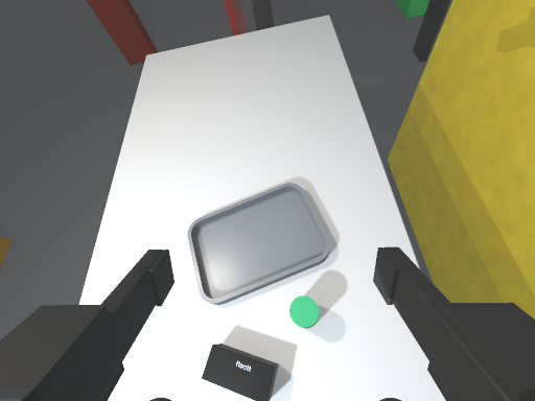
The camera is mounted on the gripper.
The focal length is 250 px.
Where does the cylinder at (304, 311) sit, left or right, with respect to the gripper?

right

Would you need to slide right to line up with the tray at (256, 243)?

nope

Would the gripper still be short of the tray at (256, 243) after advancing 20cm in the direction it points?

yep

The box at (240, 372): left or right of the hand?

left

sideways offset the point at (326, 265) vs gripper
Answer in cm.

right: 8.5cm

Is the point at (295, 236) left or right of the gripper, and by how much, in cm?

right: 3.9cm

